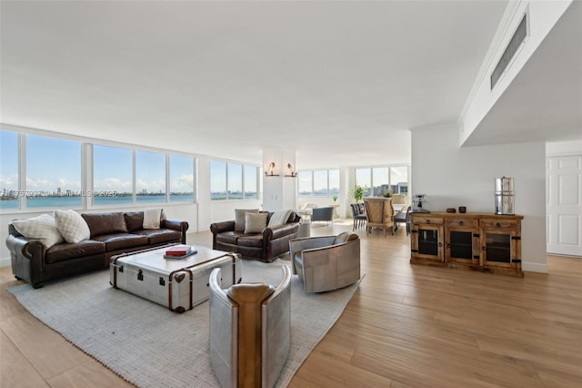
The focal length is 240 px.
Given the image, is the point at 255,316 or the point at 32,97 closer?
the point at 255,316

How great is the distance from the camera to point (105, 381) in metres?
1.64

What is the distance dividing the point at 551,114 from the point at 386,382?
122 inches

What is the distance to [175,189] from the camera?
24.1 feet

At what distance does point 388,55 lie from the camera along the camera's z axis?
85.5 inches

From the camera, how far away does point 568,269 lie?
12.7ft

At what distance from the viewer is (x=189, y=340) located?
2.07 m

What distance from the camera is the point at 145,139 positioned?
557 centimetres

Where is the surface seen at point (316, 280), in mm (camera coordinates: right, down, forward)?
(315, 1043, 2955)

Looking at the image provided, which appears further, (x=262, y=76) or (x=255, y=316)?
(x=262, y=76)

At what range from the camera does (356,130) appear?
15.8ft

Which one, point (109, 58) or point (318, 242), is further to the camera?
point (318, 242)

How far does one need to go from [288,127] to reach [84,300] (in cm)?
382

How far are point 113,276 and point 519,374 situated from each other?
4.13 meters

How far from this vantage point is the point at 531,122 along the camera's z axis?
2.82 m

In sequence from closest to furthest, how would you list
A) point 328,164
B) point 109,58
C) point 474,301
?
point 109,58
point 474,301
point 328,164

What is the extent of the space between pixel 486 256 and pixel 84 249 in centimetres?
608

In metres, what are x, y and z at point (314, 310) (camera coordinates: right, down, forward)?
(0.25, 1.23, 2.59)

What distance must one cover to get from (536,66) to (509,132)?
215cm

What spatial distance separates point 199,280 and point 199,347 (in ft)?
2.78

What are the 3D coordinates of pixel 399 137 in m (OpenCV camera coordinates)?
(2.43, -1.25, 5.45)

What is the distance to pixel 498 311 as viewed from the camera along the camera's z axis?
8.42 feet

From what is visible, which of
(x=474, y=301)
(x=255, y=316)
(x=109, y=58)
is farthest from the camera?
(x=474, y=301)
